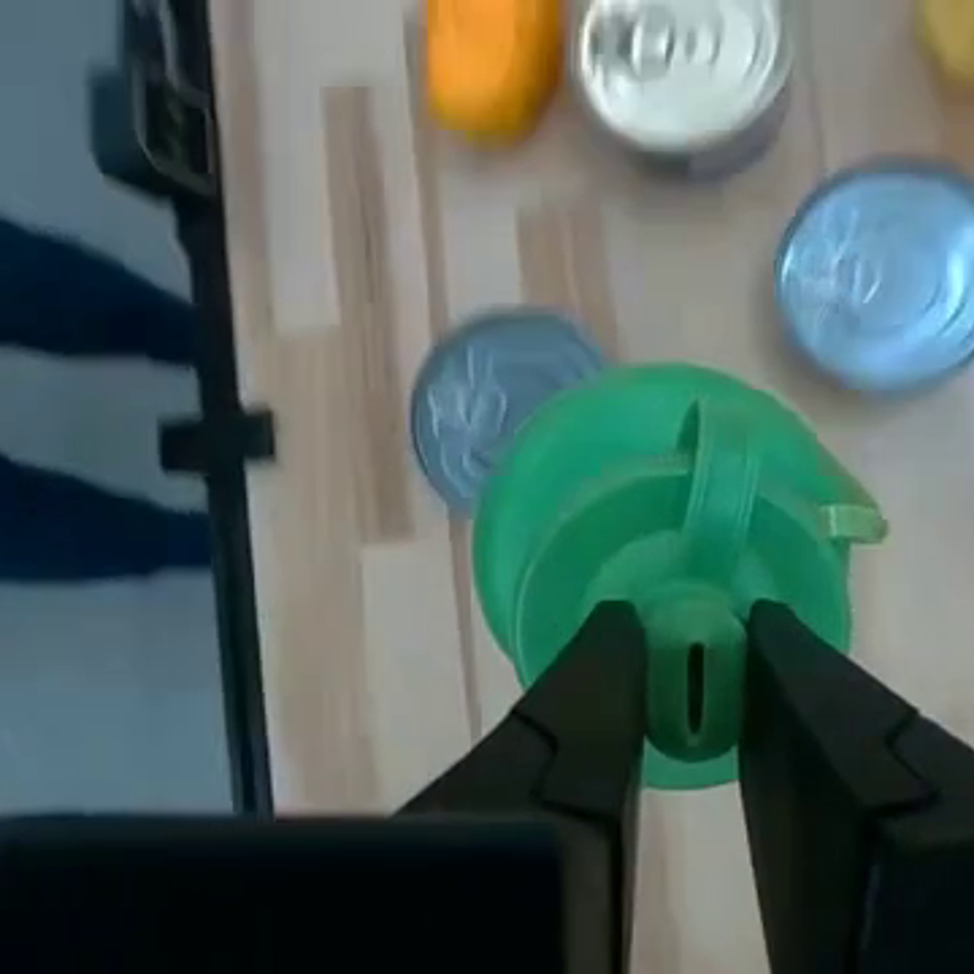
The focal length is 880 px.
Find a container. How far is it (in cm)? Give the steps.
Position in the image: (675, 58)
Edges: (577, 89), (785, 89)
Size in the image = 785 - 577 = 208 px
Actual size ≈ 8.0 cm
Distance = focal length * actual size / size in the image = 880 * 8.0 / 208 = 33.8 cm
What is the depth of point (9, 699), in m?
1.328
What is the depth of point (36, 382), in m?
1.312
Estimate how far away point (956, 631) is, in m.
0.345
